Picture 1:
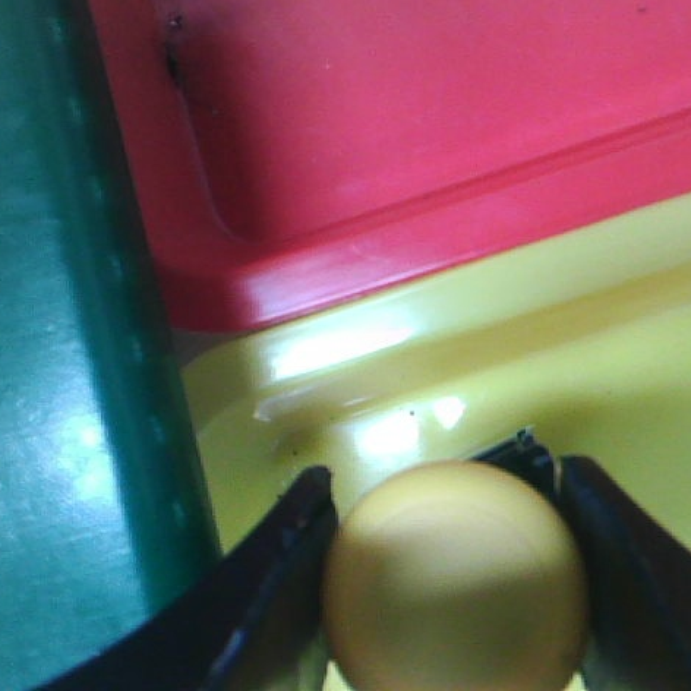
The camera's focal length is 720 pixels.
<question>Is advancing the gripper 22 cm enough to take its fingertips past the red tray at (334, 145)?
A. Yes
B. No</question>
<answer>A</answer>
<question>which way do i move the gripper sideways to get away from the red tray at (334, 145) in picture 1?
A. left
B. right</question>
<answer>B</answer>
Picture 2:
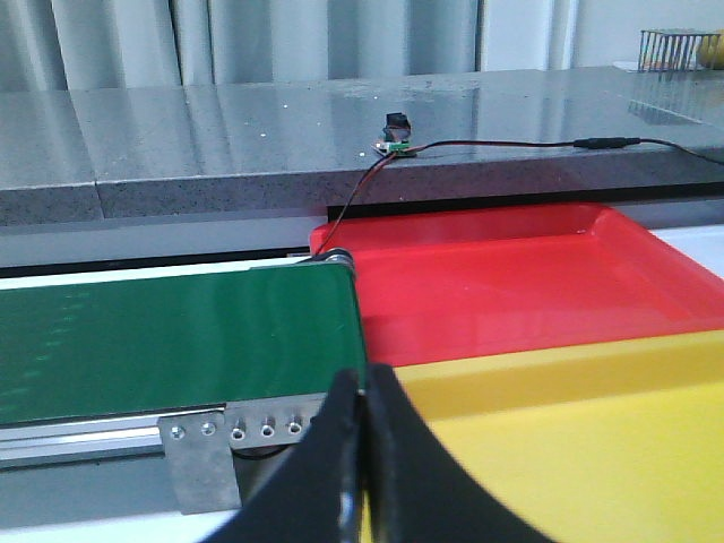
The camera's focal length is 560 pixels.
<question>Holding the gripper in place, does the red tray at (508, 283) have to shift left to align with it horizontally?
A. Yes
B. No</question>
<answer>A</answer>
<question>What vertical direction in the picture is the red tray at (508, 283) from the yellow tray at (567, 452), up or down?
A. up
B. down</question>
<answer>A</answer>
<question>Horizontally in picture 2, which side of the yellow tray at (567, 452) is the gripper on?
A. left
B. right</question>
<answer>A</answer>
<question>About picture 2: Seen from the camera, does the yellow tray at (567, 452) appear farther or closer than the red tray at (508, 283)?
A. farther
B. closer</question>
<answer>B</answer>
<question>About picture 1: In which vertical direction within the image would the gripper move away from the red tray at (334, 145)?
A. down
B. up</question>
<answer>A</answer>
